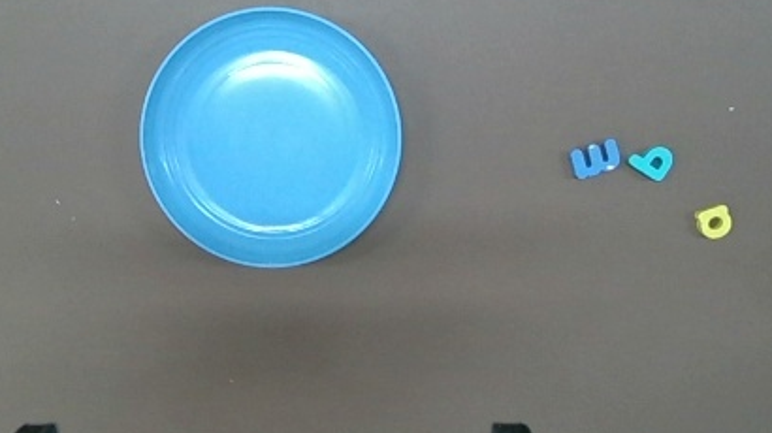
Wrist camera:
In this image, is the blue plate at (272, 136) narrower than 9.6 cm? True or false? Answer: False.
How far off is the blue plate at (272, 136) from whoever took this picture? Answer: 566 mm.
